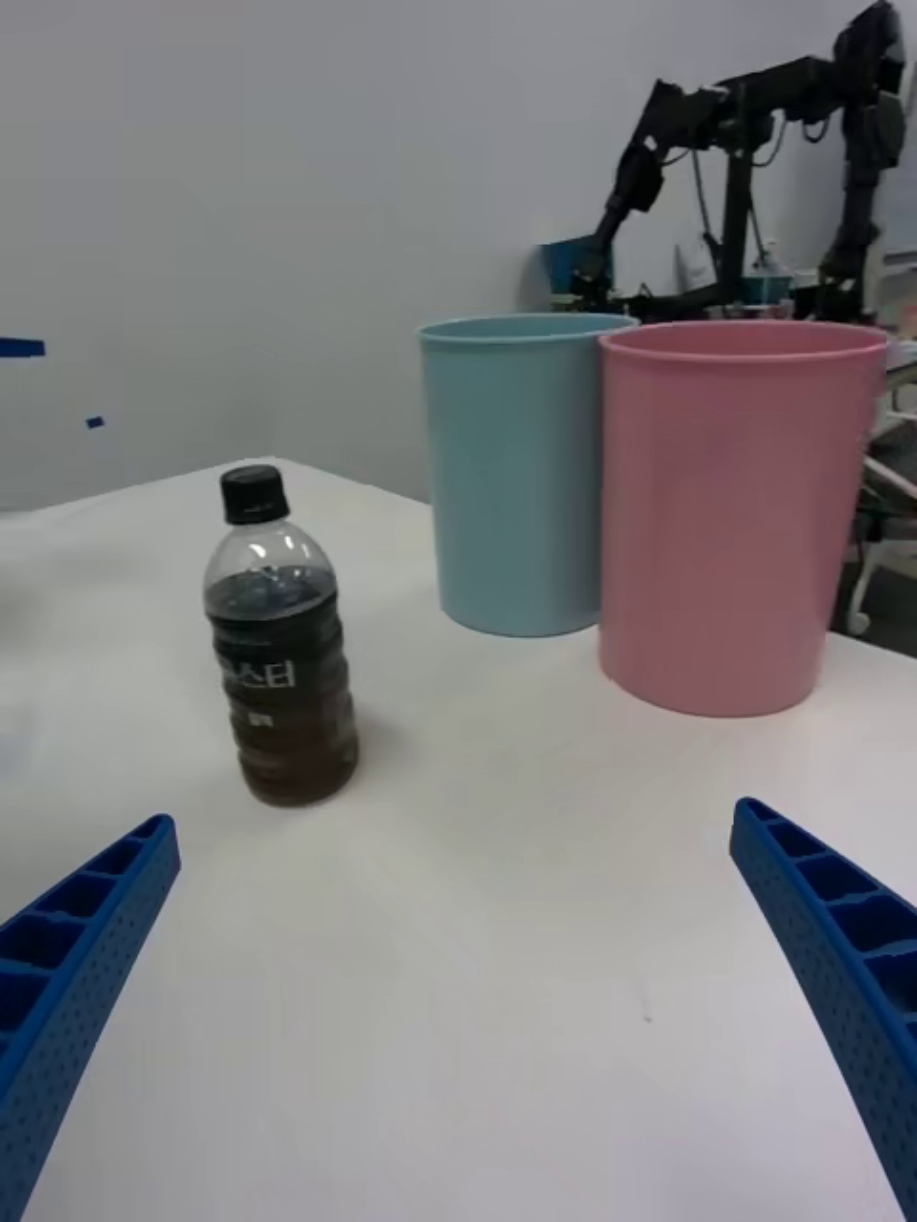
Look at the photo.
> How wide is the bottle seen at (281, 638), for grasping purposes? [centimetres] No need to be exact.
7 cm
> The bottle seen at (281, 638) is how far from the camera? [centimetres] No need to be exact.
37 cm
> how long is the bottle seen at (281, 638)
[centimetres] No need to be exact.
19 cm
